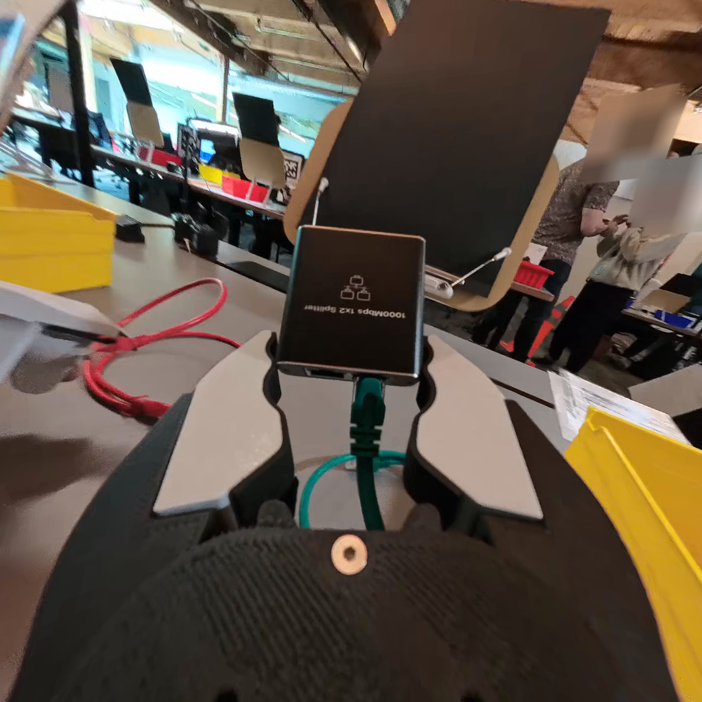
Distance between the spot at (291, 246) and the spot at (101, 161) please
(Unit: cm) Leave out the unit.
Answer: 190.2
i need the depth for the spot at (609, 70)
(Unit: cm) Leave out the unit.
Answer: 368.2
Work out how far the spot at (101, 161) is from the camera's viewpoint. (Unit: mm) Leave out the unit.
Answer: 2435
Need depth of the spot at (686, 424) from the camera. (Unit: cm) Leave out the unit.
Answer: 183.3
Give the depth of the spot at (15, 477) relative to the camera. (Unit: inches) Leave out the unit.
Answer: 7.3
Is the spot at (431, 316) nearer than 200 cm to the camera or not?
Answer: No
